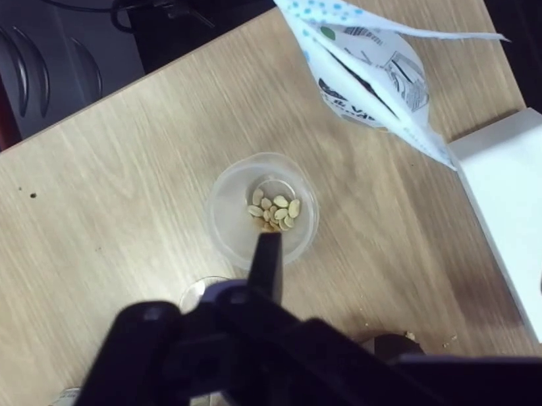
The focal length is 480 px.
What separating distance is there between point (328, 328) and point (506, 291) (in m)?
0.40

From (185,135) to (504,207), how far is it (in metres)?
0.29

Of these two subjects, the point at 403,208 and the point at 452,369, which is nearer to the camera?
the point at 452,369

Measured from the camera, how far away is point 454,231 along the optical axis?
431mm

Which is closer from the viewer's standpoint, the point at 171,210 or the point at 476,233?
the point at 476,233

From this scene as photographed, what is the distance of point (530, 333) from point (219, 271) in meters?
0.29

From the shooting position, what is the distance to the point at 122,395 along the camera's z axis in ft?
0.29

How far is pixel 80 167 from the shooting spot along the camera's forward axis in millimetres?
489

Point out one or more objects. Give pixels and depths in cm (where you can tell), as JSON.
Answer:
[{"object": "white machine", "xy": [527, 217], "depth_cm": 36.0}, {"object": "clear cup", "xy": [240, 200]}, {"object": "white bag", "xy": [379, 62]}, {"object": "bench", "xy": [103, 178], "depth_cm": 48.8}]

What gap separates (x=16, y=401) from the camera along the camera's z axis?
1.860ft

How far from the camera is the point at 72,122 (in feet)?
1.58

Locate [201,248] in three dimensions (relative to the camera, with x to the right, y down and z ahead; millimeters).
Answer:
(-67, 44, 486)

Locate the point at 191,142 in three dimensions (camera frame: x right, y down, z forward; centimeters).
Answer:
(-7.3, -5.7, 46.1)

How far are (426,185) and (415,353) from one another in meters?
0.16

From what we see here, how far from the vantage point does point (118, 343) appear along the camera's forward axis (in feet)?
0.33

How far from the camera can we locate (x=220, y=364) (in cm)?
11.8

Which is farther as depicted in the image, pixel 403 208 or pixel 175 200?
pixel 175 200

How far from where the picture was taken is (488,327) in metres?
0.45
